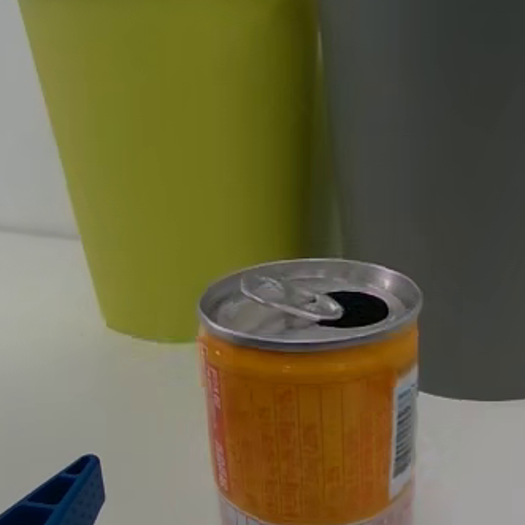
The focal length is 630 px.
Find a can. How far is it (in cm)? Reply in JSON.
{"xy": [311, 400], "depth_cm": 12.3}
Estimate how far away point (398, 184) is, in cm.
32.1
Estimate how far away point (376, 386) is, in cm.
12.6
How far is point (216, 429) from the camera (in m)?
0.138
